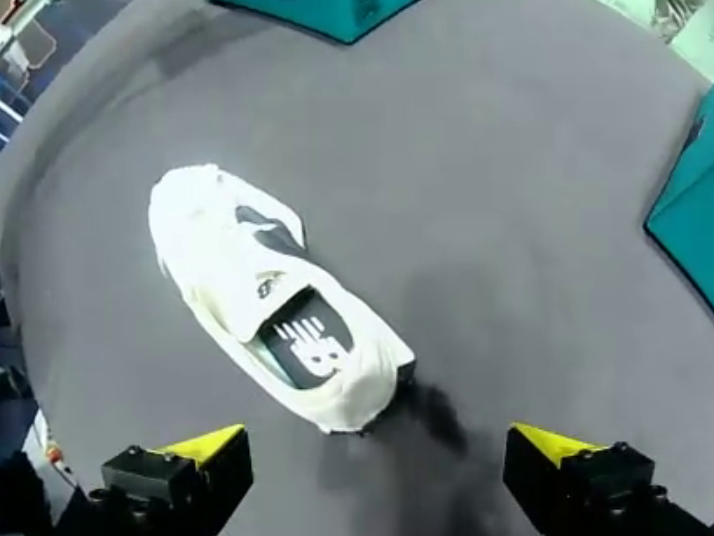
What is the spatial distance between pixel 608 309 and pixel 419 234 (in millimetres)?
177

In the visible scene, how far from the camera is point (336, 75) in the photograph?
1.241 feet

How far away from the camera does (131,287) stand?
1.141 feet

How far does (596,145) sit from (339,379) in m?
0.331

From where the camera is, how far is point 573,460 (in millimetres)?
62

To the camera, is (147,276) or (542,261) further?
(147,276)

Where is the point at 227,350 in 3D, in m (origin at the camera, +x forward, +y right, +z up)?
(0.224, -0.084, -0.051)

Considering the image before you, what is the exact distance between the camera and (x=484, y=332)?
0.903 feet

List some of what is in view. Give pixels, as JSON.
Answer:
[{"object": "sneaker", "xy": [274, 316]}]

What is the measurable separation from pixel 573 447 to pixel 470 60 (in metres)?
0.407

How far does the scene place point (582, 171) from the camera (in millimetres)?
299

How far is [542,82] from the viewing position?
1.099ft

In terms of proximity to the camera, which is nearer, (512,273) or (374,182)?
(512,273)

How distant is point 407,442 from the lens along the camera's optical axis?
26.1 centimetres

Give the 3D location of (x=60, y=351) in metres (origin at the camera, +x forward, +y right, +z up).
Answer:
(0.348, -0.378, -0.095)

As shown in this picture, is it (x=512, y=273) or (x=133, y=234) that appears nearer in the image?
(x=512, y=273)

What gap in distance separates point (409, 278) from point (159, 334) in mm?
245

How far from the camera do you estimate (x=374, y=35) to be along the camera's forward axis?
390 millimetres
